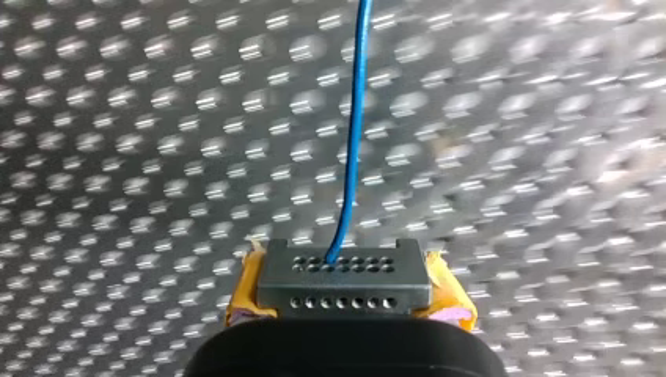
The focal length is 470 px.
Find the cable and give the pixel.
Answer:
(354, 124)

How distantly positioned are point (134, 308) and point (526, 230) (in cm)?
19.7

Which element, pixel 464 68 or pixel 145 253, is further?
pixel 145 253

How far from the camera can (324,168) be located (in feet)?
0.65

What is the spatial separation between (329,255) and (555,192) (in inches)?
4.50

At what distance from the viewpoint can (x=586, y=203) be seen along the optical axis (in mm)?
186

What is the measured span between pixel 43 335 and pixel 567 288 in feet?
0.91

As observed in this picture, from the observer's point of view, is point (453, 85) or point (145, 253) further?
point (145, 253)

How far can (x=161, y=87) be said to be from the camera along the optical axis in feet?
0.65

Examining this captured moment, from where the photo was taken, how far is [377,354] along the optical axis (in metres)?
0.08

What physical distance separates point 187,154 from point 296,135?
1.99 inches

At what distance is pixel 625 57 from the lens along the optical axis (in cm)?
16.3

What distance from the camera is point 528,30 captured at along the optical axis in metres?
0.17

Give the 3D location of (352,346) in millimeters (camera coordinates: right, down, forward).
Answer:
(3, 24, 77)

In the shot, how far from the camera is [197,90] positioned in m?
0.20

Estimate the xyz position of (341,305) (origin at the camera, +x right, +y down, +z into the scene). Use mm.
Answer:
(2, 24, 108)

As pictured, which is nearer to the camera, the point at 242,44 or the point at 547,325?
the point at 242,44

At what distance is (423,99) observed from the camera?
7.11 inches
